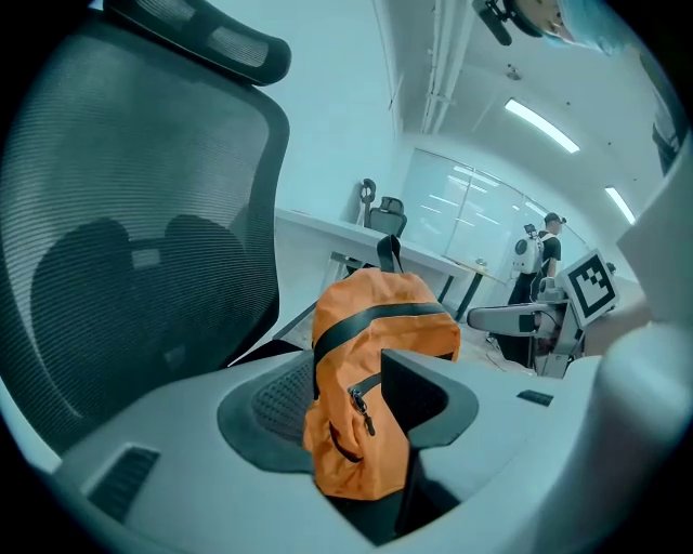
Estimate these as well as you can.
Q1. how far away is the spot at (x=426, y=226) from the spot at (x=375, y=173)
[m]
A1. about 1.522 metres

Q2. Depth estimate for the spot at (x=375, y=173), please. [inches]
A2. about 64.7 inches

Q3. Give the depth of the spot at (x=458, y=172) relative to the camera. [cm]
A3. about 228.2 centimetres

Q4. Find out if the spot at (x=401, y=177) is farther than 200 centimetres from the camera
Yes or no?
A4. yes

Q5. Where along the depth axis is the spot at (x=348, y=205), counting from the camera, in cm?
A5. about 126.4 centimetres

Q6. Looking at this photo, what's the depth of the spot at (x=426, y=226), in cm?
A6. about 268.2 centimetres

